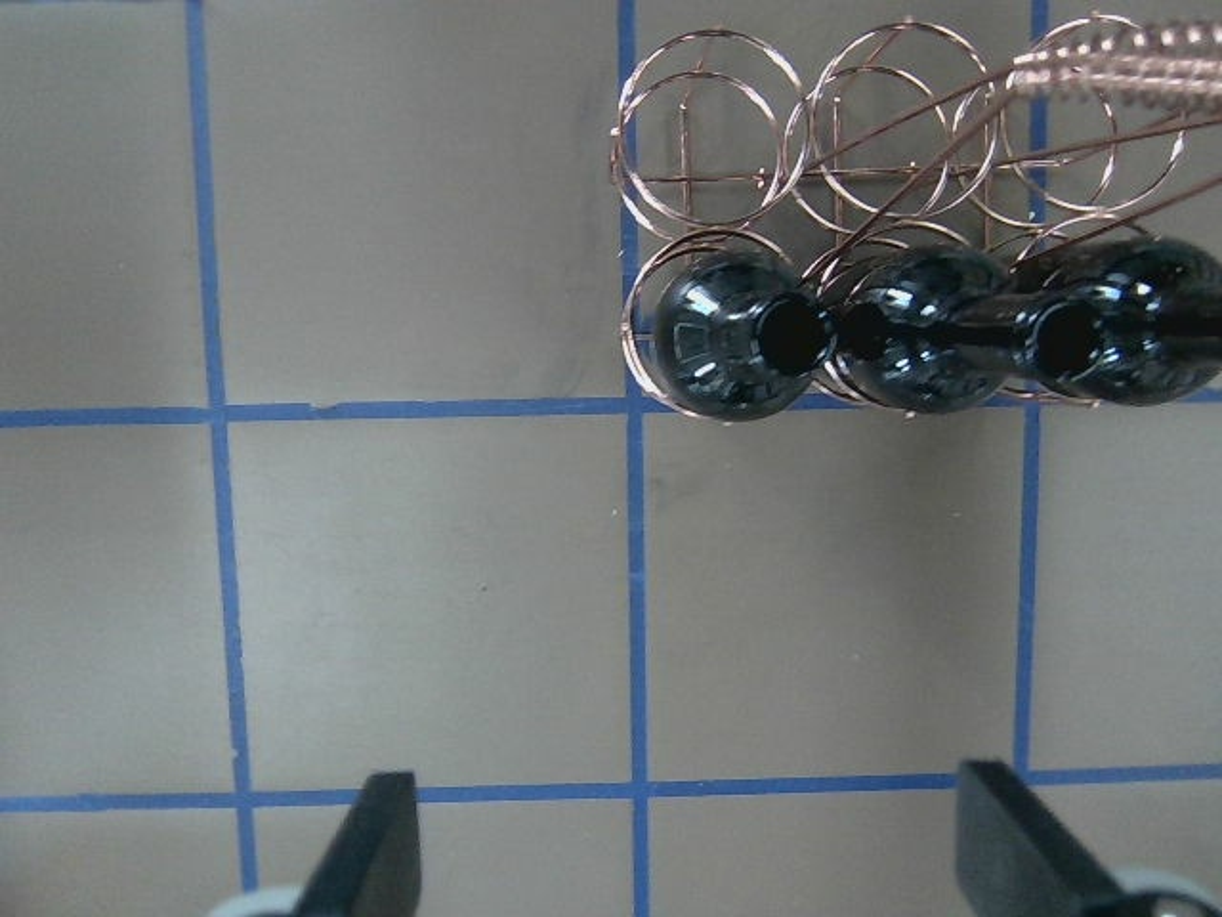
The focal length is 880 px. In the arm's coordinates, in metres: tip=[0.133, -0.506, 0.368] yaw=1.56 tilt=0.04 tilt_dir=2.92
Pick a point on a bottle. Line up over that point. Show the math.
Bottle: pixel (745, 335)
Where the gripper would land: (633, 520)
Gap right in the image: about 0.030 m
Gap up in the image: about 0.090 m
Image right, in the arm's axes = (cos(yaw), sin(yaw)) = (cos(1.56), sin(1.56)) = (0.011, 1.000)
Image up, in the arm's axes = (-sin(yaw), cos(yaw)) = (-1.000, 0.011)
Move = gap right * image right + gap up * image up = 0.030 * (0.011, 1.000) + 0.090 * (-1.000, 0.011) = (-0.090, 0.031) m
Goal = tip + move = (0.133, -0.506) + (-0.090, 0.031) = (0.043, -0.475) m
Length of the move = sqrt((-0.090)^2 + 0.031^2) = 0.095 m
Lined up before moving (within 0.02 m)? 0.095 >= 0.02, so no
